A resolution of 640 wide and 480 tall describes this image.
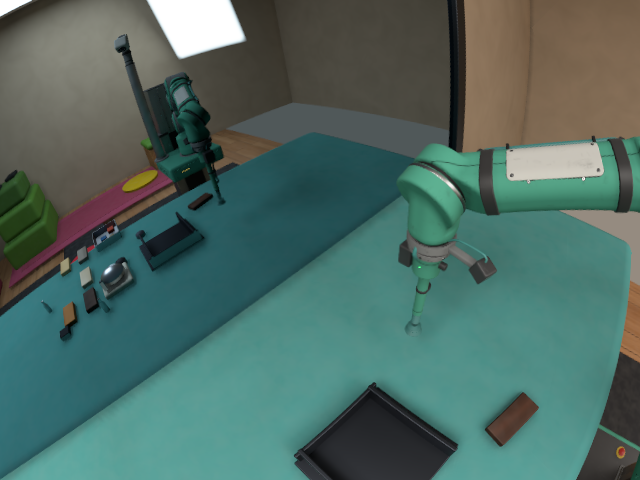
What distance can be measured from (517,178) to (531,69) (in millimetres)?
3254

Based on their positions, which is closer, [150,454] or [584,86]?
[150,454]

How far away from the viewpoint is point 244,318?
2.468 feet

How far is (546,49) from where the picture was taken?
2073 millimetres

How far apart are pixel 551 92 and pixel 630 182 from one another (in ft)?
10.624

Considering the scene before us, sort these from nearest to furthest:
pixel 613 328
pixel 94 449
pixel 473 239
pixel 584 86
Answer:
pixel 94 449 < pixel 613 328 < pixel 473 239 < pixel 584 86

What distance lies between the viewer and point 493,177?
0.937ft

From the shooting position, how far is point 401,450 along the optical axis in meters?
0.452

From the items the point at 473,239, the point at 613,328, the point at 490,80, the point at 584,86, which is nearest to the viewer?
the point at 613,328

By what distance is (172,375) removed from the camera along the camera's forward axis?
63.6 cm

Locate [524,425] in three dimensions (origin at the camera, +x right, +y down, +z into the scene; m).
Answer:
(0.386, 0.350, 0.432)

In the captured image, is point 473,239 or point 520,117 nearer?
point 473,239

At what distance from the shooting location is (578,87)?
2.030 metres

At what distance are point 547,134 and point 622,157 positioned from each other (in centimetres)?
332.3

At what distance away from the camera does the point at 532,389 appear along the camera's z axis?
1.583 feet

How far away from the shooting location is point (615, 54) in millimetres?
1546

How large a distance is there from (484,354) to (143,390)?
777 millimetres

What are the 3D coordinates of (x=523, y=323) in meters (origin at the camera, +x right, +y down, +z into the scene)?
(0.473, 0.194, 0.606)

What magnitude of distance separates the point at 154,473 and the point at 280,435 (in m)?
0.284

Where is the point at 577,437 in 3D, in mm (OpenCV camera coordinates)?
(495, 379, 372)

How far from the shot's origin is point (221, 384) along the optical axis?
2.006 ft

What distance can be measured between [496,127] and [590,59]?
1.385 metres
